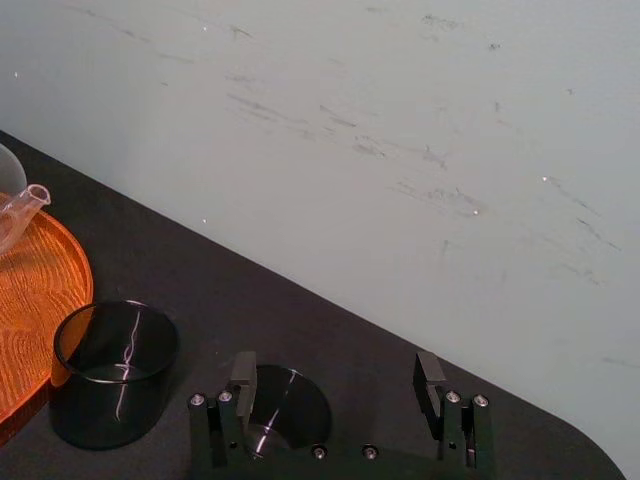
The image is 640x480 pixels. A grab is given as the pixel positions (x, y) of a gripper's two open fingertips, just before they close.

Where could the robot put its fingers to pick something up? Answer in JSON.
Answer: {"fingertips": [[28, 371], [189, 374]]}

